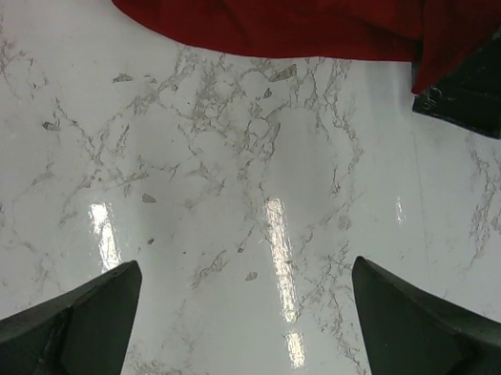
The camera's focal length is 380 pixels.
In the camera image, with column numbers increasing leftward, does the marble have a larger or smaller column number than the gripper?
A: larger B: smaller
A
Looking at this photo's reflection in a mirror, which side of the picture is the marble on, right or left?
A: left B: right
B
